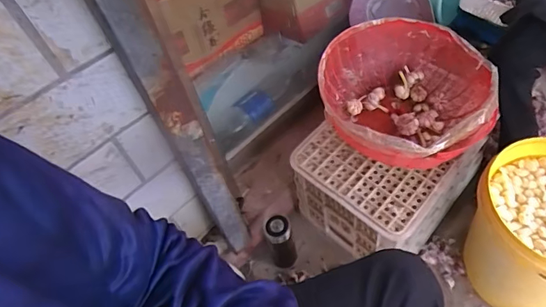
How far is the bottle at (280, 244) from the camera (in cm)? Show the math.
Edge pixels: (274, 215), (286, 268)
True size ≈ 15.7 cm
Apparent size = √((286 - 274)² + (268 - 215)²) = 54 px
Focal length ≈ 420 px
Distance = focal length · true size / apparent size = 420 · 15.7 / 54 = 122.1 cm
